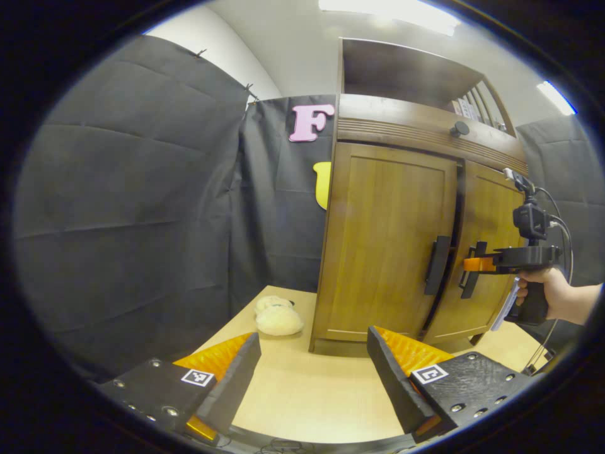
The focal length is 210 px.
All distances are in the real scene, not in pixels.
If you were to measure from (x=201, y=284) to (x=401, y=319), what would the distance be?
817 millimetres

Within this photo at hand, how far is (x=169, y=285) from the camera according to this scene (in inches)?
25.23

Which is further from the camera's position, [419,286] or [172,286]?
[172,286]

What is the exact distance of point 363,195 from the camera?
27.1cm

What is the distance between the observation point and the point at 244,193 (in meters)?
0.876

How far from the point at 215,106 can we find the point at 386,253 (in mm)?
961

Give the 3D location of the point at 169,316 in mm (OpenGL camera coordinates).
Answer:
(-543, -409, -610)

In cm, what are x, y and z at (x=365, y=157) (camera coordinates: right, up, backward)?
(9.0, 11.3, -26.6)

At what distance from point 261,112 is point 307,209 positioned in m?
0.617

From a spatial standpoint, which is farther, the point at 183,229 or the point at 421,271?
the point at 183,229

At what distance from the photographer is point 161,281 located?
0.608 meters

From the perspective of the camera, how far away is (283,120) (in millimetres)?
839

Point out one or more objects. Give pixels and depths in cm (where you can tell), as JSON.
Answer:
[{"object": "open shelf", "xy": [406, 72]}, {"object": "dark vertical handle", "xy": [437, 265], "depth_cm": 24.7}, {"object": "dark round knob", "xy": [459, 130]}, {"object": "brown wooden shoe cabinet", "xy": [387, 208]}]

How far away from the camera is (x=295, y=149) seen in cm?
83.9

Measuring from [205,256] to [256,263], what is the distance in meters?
0.243

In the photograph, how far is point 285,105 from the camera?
83.5 centimetres

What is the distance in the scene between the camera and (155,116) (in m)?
0.469
